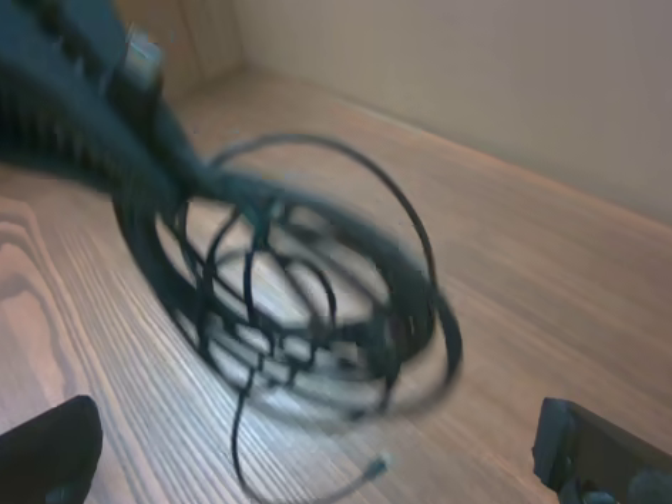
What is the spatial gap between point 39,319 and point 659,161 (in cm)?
78.0

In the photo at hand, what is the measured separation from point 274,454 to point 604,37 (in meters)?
0.561

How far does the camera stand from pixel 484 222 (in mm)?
604

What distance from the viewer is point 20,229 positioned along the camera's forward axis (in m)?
0.707

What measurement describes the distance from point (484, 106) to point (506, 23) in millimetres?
119

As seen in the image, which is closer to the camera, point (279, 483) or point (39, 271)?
point (279, 483)

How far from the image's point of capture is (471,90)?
2.214 ft

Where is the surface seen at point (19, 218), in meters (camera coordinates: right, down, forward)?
(-0.512, -0.054, 0.729)

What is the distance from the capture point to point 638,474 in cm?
6.8

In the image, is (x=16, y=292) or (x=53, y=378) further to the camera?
(x=16, y=292)

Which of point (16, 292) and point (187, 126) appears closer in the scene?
point (16, 292)

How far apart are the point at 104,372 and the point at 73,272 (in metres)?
0.190

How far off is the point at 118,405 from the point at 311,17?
0.703 m

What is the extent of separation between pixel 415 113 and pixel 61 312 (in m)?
0.608

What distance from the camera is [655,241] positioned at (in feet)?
1.799

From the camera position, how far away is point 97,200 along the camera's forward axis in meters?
0.739

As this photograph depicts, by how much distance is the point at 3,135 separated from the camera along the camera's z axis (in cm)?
11.7

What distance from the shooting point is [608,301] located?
0.499 m

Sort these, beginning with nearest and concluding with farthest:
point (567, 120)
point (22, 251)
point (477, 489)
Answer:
1. point (477, 489)
2. point (567, 120)
3. point (22, 251)

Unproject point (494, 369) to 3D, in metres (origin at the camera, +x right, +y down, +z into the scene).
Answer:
(0.156, 0.116, 0.457)

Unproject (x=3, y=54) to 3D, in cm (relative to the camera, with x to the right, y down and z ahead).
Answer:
(-6.7, -4.0, 9.0)

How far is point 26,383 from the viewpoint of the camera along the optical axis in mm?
505

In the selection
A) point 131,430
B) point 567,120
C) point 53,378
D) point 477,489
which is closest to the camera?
point 477,489
